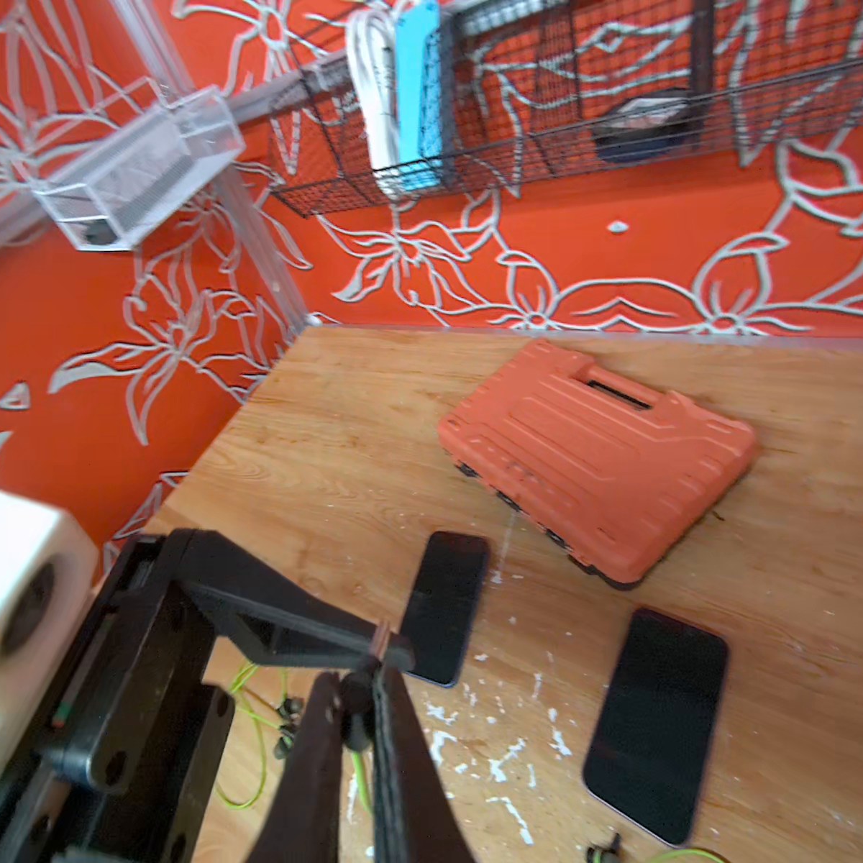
I'm curious how wide the orange case at pixel (595, 479) is. Give it in cm. Tell me briefly. Probably around 26.0 cm.
what is distance of the orange case at pixel (595, 479) to the camera
Give it in cm. Tell me briefly. 46.4 cm, roughly.
